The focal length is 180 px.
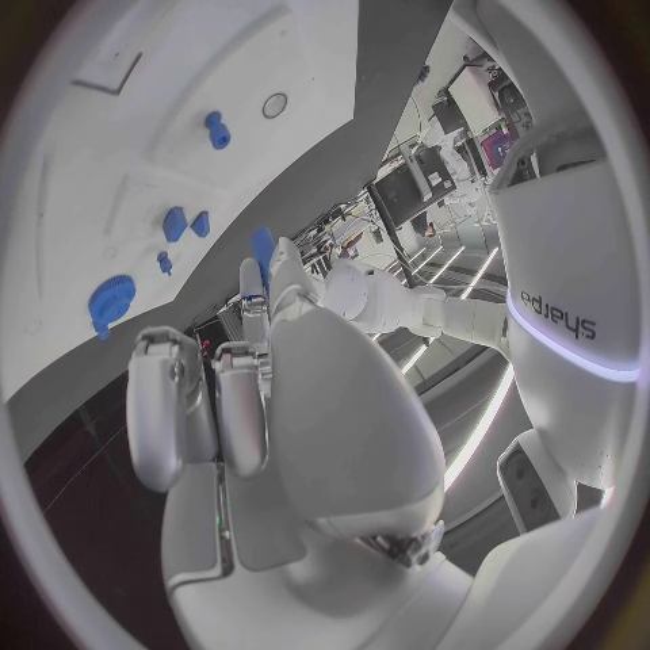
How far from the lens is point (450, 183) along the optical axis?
0.953 meters

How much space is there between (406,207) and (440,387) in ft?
9.292

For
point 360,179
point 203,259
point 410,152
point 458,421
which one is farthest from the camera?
point 458,421

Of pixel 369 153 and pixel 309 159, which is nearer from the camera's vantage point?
pixel 309 159

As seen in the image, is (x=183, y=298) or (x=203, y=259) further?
(x=183, y=298)

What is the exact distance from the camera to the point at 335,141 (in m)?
0.213

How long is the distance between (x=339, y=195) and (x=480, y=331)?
1.563ft

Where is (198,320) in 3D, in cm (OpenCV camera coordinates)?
(-48.7, -1.5, 64.2)

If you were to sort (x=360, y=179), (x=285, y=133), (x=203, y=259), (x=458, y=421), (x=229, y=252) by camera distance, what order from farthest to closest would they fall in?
(x=458, y=421) → (x=360, y=179) → (x=229, y=252) → (x=203, y=259) → (x=285, y=133)

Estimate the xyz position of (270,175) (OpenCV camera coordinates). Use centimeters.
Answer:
(-6.3, -15.4, 20.0)

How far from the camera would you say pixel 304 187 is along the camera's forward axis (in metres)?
0.301

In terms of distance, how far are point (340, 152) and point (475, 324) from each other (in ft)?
1.397

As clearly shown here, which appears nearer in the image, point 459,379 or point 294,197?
point 294,197

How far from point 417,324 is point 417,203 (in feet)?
3.325

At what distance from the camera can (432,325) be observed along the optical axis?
426 millimetres

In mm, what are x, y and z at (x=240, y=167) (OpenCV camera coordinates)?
(-79, -127, 147)

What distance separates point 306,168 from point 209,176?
0.538 feet

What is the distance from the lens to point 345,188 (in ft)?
1.493

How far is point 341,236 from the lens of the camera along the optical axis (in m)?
0.904

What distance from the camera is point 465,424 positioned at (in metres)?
2.226

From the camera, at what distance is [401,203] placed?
3.608 feet

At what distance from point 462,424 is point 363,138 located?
339.9 centimetres

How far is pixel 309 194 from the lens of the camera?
34.4 centimetres
